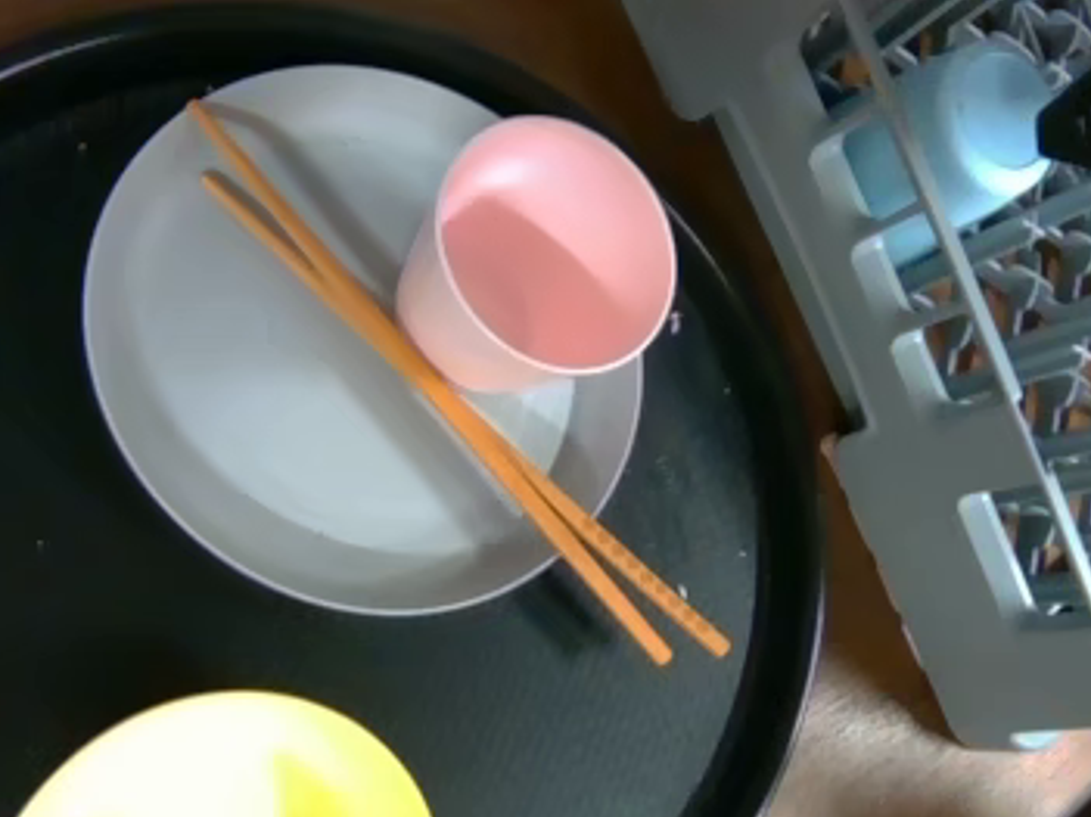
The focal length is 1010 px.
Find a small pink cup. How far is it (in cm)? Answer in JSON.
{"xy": [536, 287], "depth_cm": 34.6}
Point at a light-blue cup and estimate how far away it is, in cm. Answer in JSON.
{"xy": [971, 91], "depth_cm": 36.6}
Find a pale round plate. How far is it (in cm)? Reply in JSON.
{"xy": [303, 464], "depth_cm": 34.1}
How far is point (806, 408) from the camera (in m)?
0.454
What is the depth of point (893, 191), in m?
0.376
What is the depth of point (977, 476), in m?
0.398
